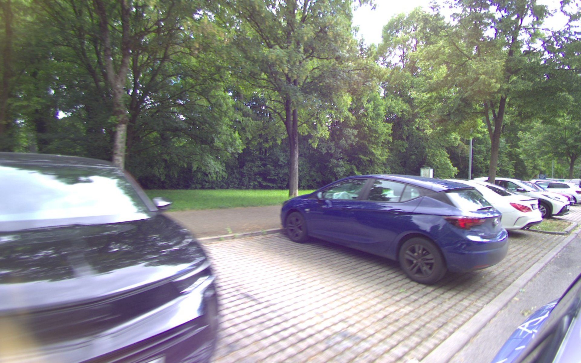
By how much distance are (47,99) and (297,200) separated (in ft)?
46.6

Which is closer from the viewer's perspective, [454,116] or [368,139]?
[454,116]

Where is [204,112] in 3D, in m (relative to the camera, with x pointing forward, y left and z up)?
(17.43, 4.74, 3.65)

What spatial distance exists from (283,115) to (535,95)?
9724mm

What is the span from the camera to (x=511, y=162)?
38.4m

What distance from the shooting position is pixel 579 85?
8935 millimetres

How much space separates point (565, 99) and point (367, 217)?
8185 millimetres

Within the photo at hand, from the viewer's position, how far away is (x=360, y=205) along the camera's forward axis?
5.05 m

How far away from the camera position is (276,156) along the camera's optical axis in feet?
95.4

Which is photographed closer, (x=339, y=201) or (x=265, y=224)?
(x=339, y=201)

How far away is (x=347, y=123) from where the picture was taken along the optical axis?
29.9 metres

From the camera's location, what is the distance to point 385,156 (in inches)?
1215

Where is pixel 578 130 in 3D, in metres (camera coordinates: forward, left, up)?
(24.70, -24.02, 3.76)

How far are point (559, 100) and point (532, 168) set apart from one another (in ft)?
130

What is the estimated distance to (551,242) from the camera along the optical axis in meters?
7.16

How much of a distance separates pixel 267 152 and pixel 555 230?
1076 inches

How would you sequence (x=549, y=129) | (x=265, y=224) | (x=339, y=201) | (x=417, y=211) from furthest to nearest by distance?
(x=549, y=129)
(x=265, y=224)
(x=339, y=201)
(x=417, y=211)

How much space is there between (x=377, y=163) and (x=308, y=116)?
16.1 metres

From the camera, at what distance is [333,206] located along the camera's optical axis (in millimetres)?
5445

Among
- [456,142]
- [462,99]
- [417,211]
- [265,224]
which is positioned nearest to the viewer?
[417,211]

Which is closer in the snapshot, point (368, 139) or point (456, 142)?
point (368, 139)

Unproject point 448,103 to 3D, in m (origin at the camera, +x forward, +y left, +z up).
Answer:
(10.55, -5.69, 2.52)

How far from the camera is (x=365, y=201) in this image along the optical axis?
16.5 feet
